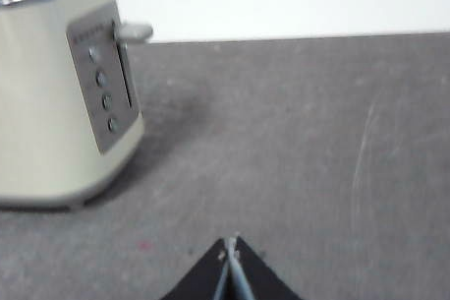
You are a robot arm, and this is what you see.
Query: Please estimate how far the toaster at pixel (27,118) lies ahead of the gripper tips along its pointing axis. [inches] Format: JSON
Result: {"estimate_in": 8}
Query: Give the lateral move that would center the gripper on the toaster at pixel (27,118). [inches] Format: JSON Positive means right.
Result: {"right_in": -6}
